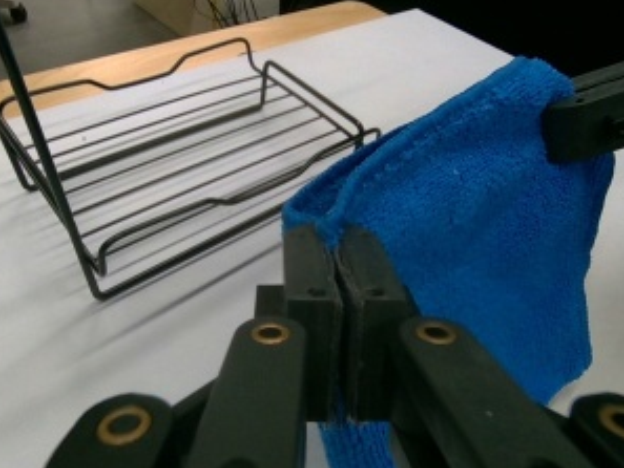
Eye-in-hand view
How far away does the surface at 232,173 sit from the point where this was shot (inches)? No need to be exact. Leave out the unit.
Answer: 13
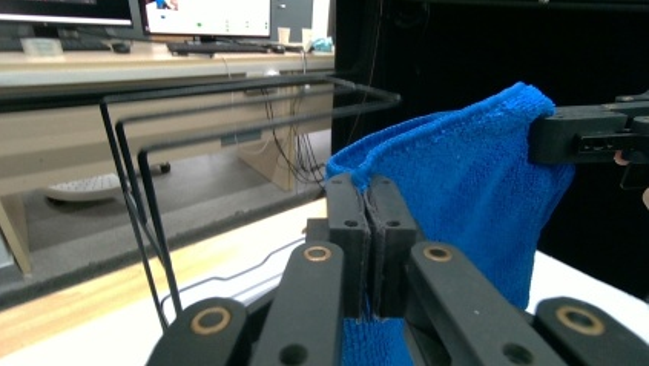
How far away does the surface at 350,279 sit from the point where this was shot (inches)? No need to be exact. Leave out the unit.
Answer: 3
